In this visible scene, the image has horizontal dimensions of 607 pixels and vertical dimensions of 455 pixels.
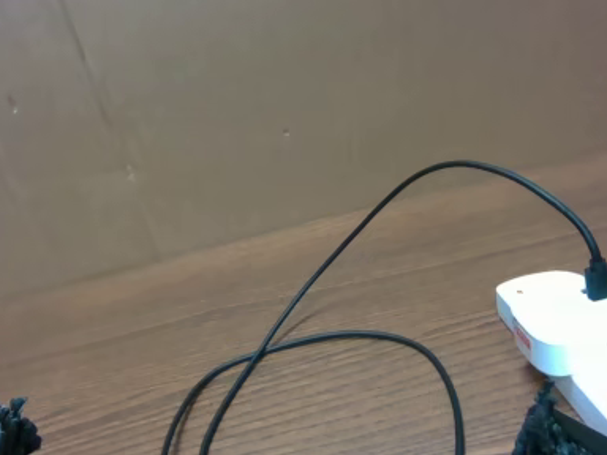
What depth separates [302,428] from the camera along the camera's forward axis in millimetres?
339

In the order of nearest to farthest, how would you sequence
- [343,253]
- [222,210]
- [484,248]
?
[484,248]
[343,253]
[222,210]

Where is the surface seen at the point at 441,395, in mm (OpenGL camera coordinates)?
(90, -111, -339)

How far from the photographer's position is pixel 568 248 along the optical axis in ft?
1.50

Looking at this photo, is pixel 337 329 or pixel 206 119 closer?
pixel 337 329

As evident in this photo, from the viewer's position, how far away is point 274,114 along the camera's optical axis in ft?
1.94

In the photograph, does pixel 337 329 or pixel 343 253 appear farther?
pixel 343 253

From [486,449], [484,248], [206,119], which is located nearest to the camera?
[486,449]

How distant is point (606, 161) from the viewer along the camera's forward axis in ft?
1.96

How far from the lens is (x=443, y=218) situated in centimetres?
56.2

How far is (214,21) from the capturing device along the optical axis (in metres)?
0.55

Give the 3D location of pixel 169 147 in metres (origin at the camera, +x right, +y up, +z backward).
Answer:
(-0.158, 0.094, -0.597)

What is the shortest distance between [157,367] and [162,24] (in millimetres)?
357

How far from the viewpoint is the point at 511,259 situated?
46.3 cm

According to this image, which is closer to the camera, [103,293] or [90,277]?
[103,293]

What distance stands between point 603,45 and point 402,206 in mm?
277

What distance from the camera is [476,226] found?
53.1 cm

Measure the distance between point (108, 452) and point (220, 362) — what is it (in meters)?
0.11

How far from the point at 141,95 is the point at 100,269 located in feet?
0.76

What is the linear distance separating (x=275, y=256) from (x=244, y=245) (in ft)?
0.21

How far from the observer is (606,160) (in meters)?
0.60

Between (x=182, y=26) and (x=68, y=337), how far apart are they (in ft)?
1.16

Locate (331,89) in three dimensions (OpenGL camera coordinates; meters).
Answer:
(0.030, 0.155, -0.584)
